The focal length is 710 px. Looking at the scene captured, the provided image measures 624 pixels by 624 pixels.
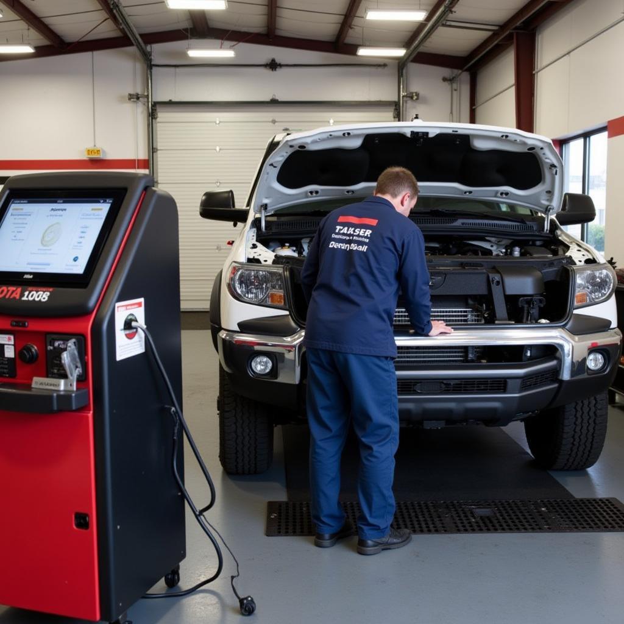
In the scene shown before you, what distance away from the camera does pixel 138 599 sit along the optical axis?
220 cm

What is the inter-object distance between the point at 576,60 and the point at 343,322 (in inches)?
311

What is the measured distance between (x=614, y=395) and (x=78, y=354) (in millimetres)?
4358

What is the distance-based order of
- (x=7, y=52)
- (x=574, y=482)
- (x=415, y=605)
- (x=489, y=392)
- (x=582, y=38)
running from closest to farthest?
1. (x=415, y=605)
2. (x=489, y=392)
3. (x=574, y=482)
4. (x=582, y=38)
5. (x=7, y=52)

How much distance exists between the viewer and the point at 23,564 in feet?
6.73

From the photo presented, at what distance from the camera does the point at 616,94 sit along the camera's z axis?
317 inches

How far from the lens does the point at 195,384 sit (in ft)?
19.3

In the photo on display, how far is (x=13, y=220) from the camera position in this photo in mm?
2141

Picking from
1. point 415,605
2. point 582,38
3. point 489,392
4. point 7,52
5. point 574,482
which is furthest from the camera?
point 7,52

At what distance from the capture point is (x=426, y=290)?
8.82 feet

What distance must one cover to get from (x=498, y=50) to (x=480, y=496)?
10.0m

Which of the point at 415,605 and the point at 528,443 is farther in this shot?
the point at 528,443

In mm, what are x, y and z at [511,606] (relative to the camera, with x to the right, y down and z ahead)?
(663, 977, 2377)

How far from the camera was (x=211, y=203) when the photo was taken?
13.1 ft

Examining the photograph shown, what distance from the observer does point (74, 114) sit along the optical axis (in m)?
12.6

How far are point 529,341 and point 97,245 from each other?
184 centimetres

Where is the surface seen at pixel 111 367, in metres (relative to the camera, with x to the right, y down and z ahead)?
(-0.55, 0.15, 1.94)

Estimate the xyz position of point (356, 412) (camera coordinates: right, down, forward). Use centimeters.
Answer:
(17, 38, 268)

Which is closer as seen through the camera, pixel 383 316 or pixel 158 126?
pixel 383 316

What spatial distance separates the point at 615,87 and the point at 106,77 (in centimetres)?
857

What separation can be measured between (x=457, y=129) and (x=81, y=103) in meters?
10.8

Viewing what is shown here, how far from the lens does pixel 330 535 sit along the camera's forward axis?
2844mm

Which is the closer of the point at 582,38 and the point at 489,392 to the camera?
the point at 489,392
